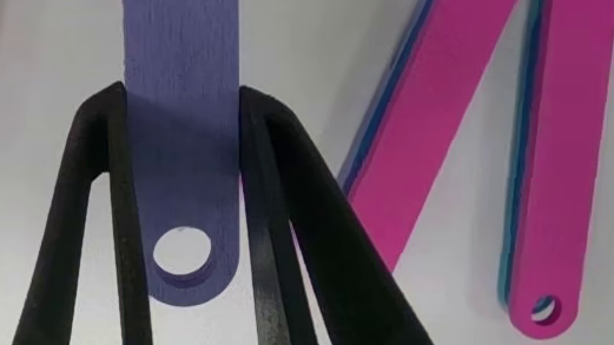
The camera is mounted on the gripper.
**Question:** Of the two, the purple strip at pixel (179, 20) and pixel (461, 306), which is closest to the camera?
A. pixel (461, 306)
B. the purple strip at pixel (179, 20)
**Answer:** B.

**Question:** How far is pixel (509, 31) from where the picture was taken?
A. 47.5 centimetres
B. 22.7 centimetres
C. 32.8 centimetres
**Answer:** B.

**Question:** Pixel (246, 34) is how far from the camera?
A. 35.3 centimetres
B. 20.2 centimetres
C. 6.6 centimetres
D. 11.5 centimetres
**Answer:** B.

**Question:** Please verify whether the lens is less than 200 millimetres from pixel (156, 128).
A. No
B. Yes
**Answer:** B.

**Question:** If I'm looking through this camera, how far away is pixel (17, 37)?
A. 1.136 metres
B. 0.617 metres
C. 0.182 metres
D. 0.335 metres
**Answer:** C.

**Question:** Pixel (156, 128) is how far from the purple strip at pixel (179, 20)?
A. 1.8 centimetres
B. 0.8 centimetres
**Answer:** A.

